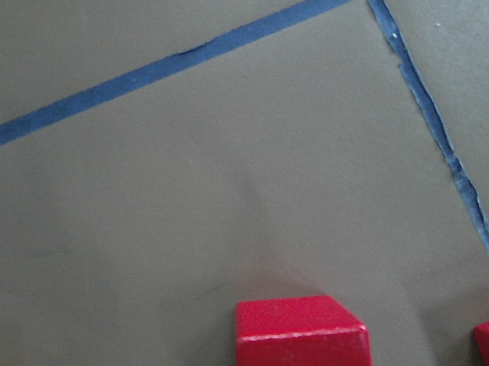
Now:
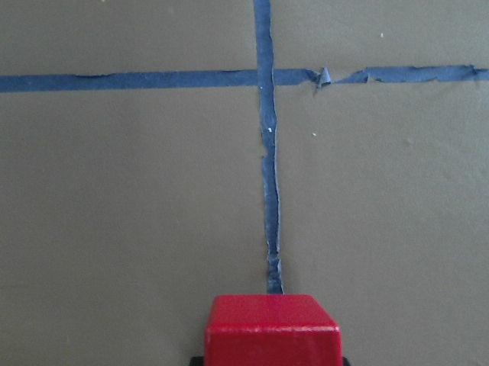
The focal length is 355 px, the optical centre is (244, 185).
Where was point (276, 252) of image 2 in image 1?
[452, 152]
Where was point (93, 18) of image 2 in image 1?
out of view
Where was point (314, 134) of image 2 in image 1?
[438, 24]
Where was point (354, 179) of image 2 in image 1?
out of view
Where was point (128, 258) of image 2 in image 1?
[313, 214]
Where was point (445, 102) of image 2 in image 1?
out of view
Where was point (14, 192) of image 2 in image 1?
[171, 195]
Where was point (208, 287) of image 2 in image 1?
[402, 210]
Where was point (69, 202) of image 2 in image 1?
[230, 183]
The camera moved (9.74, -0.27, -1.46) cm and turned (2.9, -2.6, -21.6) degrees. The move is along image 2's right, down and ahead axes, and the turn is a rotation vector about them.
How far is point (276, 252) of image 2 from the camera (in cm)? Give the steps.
In image 1: (452, 152)
Lens distortion: small
With the camera's turn undone = (452, 152) rotated by (-2.9, 2.6, 21.6) degrees = (468, 253)
Shift in x = 468 − 276 = 192 px
Pixels from centre = 468 − 244 = 224 px
Depth = (focal length × move right − pixels from centre × move ahead) / shift = (355 × 9.74 − 224 × (-1.46)) / 192 = (3457.7 − (-327.04)) / 192 = 3784.74 / 192 = 19.7 cm
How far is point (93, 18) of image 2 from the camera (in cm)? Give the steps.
In image 1: out of view, so can't triangulate
Depth ≈ 21.1 cm
